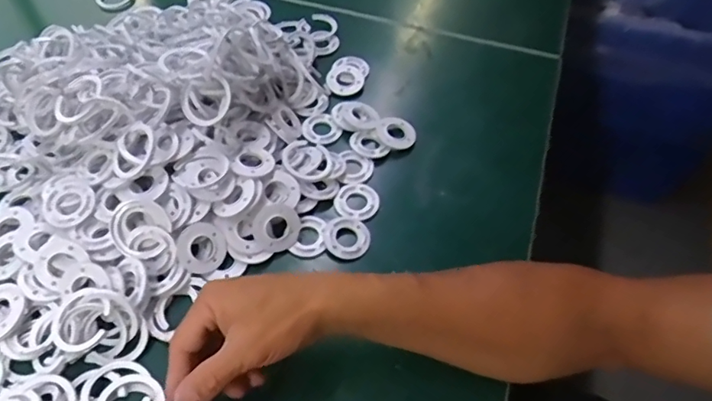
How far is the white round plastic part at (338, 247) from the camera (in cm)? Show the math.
Edge pixels: (323, 238), (370, 238)
Physical size ≈ 4.5 cm
Apparent size = 370 − 323 = 47 px
Focal length ≈ 510 px
Distance from the camera = focal length × physical size / apparent size = 510 × 4.5 / 47 = 48.8 cm
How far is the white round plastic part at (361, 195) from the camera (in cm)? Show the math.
Edge pixels: (333, 202), (379, 202)
Physical size ≈ 4.7 cm
Apparent size = 379 − 333 = 46 px
Distance from the camera = focal length × physical size / apparent size = 510 × 4.7 / 46 = 52.1 cm
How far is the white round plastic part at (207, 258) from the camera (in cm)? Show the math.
Edge pixels: (200, 222), (200, 274)
Physical size ≈ 4.7 cm
Apparent size = 274 − 222 = 52 px
Distance from the camera = focal length × physical size / apparent size = 510 × 4.7 / 52 = 46.1 cm
